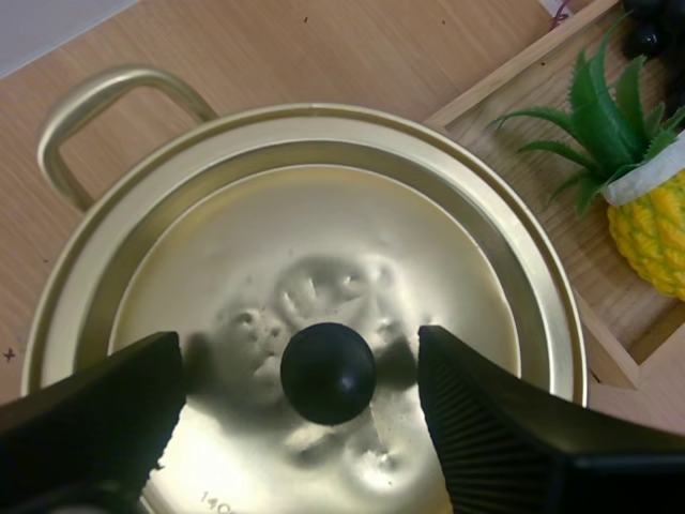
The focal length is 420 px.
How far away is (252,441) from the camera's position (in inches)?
4.80

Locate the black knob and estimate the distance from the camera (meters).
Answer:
(329,373), 0.101 meters

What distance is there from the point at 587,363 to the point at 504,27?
201mm

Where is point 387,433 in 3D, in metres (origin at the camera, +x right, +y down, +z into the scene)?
(0.011, 0.054, 0.126)

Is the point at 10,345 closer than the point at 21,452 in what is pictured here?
No

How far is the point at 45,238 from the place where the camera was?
19.6cm

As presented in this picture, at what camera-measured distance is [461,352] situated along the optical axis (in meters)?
0.097

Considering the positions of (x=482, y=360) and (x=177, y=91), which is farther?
(x=177, y=91)

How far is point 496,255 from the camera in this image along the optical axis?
14.4 cm

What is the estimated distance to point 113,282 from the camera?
0.127 metres

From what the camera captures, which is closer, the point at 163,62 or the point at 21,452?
the point at 21,452

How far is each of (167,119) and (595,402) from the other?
264mm

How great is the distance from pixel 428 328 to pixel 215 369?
0.065m

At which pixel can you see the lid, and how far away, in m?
(322, 225), 0.137 m

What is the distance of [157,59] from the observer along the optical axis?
0.710 feet

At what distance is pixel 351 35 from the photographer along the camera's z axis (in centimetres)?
23.1

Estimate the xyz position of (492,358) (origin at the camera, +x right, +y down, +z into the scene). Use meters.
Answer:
(0.047, 0.034, 0.137)

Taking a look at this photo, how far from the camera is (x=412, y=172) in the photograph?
14.4 centimetres

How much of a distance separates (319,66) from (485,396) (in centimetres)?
20.2
